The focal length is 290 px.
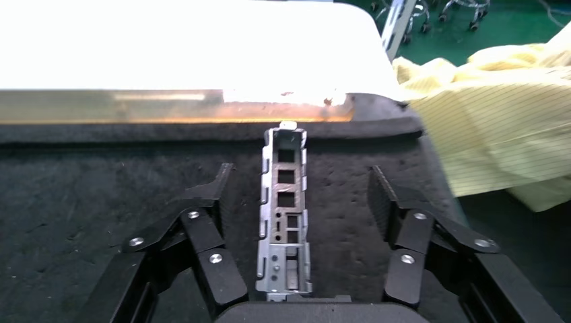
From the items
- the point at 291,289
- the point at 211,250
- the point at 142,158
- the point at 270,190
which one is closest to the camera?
the point at 211,250

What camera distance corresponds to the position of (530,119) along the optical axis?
1.017 feet

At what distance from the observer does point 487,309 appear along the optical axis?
0.09m

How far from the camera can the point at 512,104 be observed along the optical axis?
318 mm

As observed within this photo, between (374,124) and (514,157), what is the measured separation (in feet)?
0.55

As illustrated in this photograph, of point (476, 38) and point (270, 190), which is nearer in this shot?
point (270, 190)

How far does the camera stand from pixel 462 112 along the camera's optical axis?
1.108 feet

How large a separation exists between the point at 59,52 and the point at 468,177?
0.50 metres

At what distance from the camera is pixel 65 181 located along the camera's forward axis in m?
0.23

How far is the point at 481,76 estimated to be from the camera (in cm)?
39.2

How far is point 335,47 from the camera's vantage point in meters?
0.39

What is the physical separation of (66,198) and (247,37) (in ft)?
0.90

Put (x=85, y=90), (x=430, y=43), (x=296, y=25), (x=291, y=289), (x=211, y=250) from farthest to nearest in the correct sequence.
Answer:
(x=430, y=43), (x=296, y=25), (x=85, y=90), (x=291, y=289), (x=211, y=250)

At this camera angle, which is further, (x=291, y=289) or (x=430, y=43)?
(x=430, y=43)

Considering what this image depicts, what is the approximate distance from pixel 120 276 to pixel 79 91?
0.28 meters

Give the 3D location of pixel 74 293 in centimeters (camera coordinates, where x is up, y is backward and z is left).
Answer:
(-8.3, -18.7, 13.7)

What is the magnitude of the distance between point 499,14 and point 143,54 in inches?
107.15

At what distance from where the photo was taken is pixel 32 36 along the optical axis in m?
0.34

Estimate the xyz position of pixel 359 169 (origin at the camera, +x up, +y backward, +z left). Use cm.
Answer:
(-0.5, -25.7, -6.3)

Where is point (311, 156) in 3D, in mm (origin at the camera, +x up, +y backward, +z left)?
(7, -261, -21)

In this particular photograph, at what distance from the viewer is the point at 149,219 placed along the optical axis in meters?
0.22

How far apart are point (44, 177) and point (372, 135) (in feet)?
0.91
